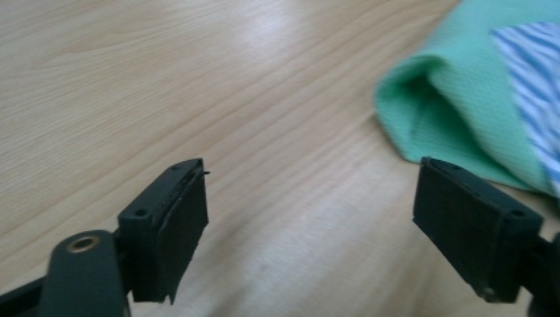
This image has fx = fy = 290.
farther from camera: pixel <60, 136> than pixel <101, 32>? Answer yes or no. no
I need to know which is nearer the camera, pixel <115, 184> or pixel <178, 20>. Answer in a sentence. Pixel <115, 184> is nearer.
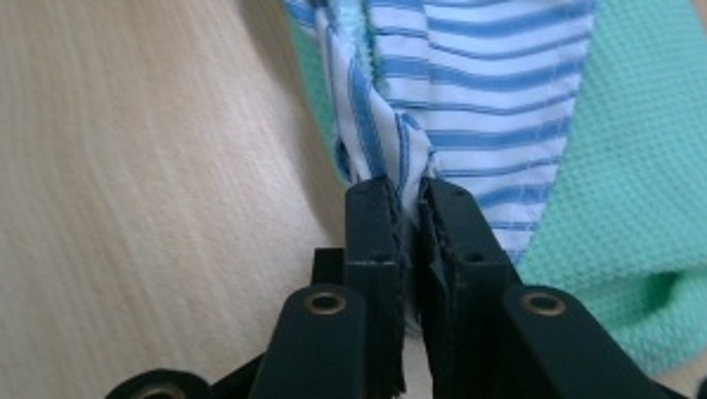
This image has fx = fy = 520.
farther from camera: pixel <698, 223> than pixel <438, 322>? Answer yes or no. yes
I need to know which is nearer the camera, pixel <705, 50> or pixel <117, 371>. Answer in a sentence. Pixel <117, 371> is nearer.
